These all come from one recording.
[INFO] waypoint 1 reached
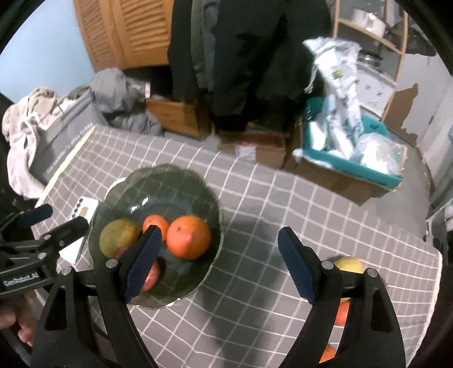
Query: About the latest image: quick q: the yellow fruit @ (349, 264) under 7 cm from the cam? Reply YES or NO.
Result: NO.
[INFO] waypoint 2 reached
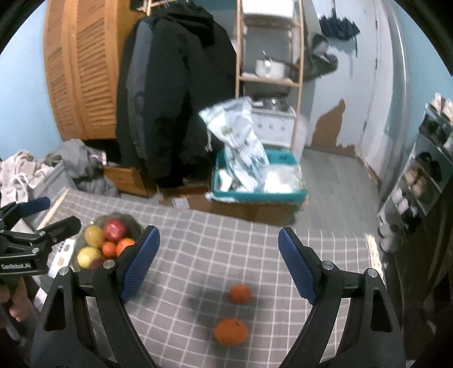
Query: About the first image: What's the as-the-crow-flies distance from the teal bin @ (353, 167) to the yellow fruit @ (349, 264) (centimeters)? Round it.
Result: 30 cm.
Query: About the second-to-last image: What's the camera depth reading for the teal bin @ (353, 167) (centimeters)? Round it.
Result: 36 cm.
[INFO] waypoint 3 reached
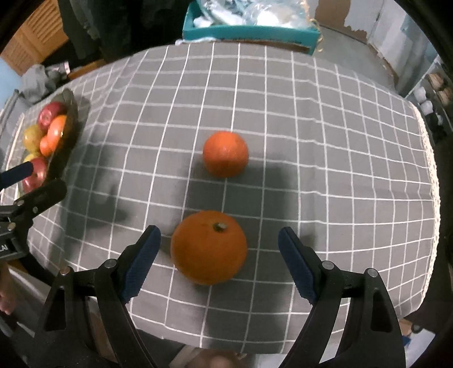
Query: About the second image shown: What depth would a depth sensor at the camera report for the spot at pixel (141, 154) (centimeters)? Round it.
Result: 73 cm.
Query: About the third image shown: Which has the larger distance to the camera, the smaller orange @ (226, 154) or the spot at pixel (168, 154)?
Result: The spot at pixel (168, 154).
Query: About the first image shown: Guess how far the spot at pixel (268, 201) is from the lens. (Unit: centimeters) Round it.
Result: 28 cm.
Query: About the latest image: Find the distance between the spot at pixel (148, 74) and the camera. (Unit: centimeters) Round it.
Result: 22 cm.
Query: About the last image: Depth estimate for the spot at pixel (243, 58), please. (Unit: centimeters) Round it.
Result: 21 cm.
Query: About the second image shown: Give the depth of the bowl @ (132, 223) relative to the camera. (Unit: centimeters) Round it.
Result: 43 cm.
